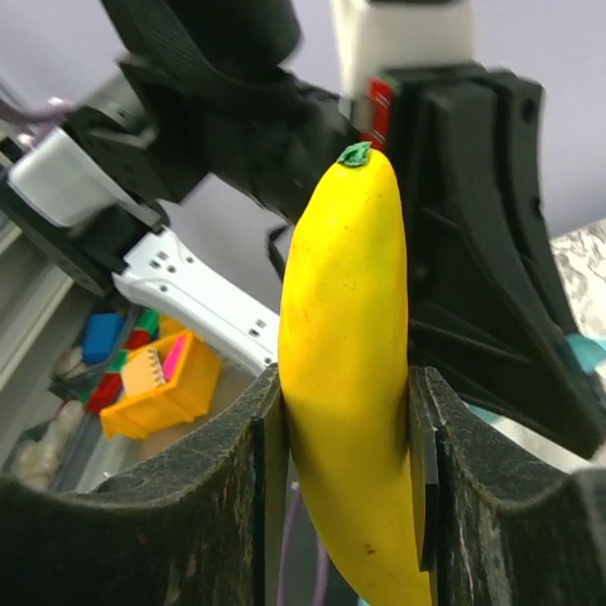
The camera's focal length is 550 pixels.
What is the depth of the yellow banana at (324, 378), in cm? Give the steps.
True size ≈ 2.7 cm
Opposite edges: (281, 382), (406, 373)
Size in the image = √((406 - 281)² + (382 - 373)²) = 125 px
Distance from the camera = focal length × true size / size in the image = 550 × 2.7 / 125 = 11.9 cm
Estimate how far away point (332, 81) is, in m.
0.590
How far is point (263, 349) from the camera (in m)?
0.462
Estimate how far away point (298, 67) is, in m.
0.581
